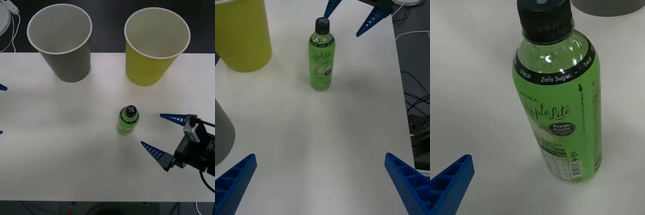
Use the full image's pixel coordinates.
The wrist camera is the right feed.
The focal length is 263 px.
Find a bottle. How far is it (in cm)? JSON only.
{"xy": [558, 95], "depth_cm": 16.7}
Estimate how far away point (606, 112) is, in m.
0.339
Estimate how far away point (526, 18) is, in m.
0.144
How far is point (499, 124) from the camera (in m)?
0.342
